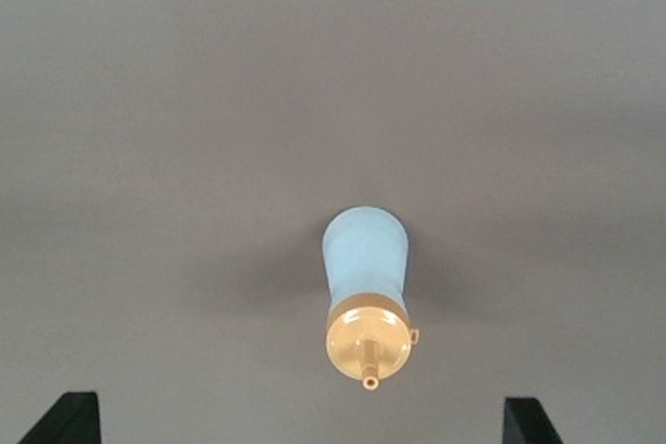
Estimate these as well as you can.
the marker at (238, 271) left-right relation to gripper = Not in the image
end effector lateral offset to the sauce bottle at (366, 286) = Right by 2.3 centimeters
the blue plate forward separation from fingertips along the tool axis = Not in frame
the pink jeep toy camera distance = Not visible
